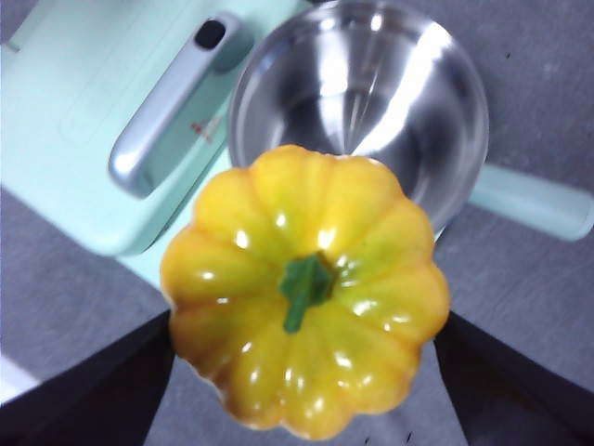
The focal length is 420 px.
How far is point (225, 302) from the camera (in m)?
0.100
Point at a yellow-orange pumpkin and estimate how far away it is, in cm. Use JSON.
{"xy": [306, 287], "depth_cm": 9.5}
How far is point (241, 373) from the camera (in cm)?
9.6
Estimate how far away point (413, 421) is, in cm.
37.1
